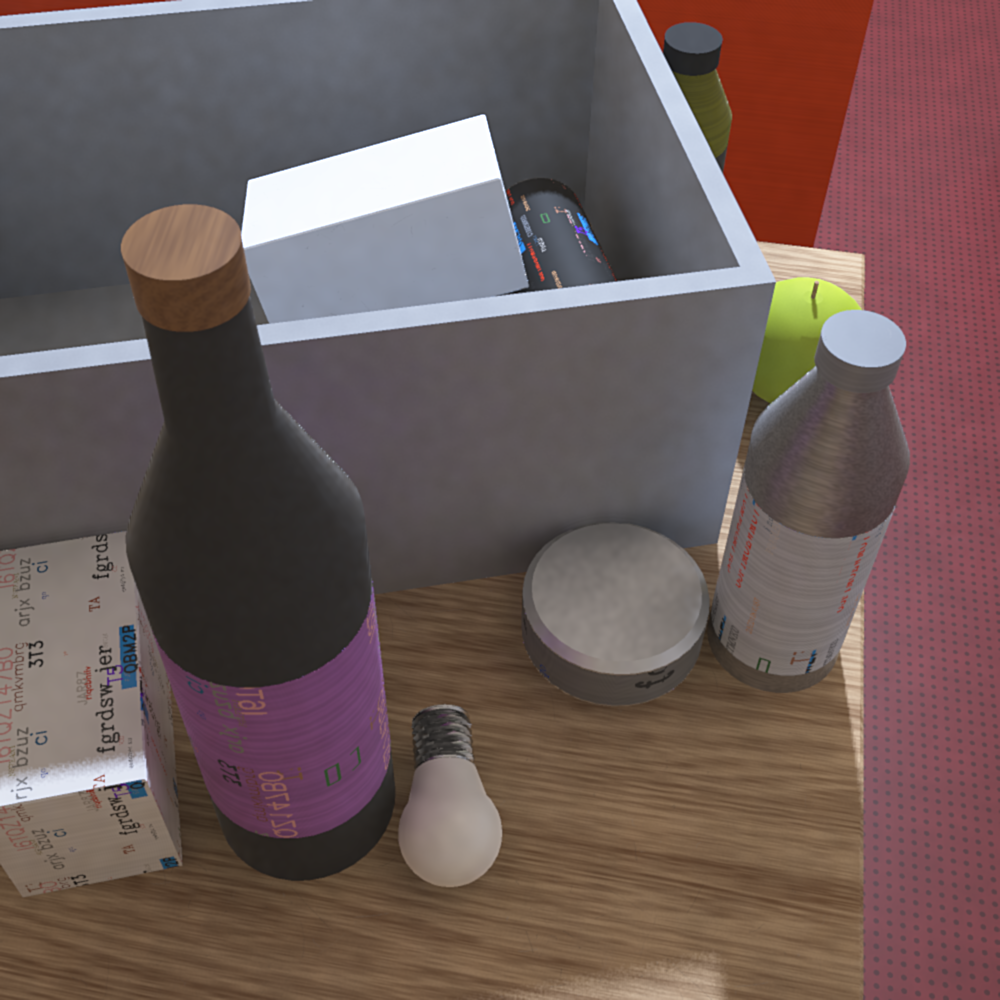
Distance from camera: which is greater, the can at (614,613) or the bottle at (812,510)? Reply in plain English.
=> Checking the can at (614,613) against the bottle at (812,510), the farther from the camera turns out to be the can.
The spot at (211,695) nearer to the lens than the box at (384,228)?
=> yep
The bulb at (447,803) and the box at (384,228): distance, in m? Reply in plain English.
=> The estimated distance from the box at (384,228) to the bulb at (447,803) is 0.255m.
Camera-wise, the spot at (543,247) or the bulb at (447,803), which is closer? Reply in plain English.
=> Between the spot at (543,247) and the bulb at (447,803), the one that comes first in depth is the bulb at (447,803).
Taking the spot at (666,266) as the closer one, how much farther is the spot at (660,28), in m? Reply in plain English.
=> From the viewpoint, the spot at (660,28) is farther than the spot at (666,266) by approximately 0.437m.
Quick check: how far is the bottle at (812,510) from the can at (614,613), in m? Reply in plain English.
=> The straight-line distance between the bottle at (812,510) and the can at (614,613) is 0.117m.
